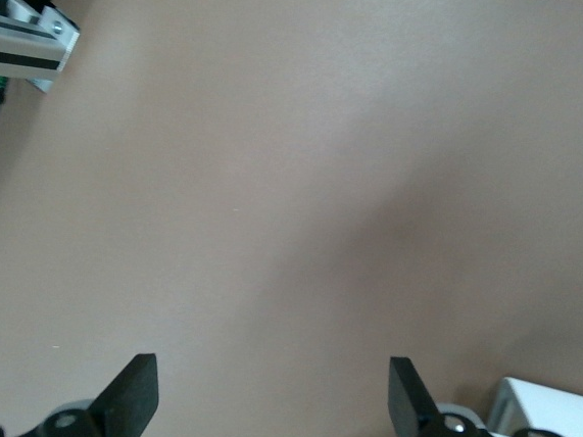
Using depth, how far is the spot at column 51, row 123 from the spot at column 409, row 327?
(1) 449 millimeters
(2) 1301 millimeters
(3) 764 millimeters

1

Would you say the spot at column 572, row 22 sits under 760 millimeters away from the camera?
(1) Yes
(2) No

1

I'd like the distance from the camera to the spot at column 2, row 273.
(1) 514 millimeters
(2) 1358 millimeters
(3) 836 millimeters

1

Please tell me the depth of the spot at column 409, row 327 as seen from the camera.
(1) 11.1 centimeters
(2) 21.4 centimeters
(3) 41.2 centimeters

3

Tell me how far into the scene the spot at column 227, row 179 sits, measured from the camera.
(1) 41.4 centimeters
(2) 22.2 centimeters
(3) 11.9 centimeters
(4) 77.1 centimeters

1

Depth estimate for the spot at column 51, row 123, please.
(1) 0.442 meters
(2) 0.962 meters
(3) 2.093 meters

1

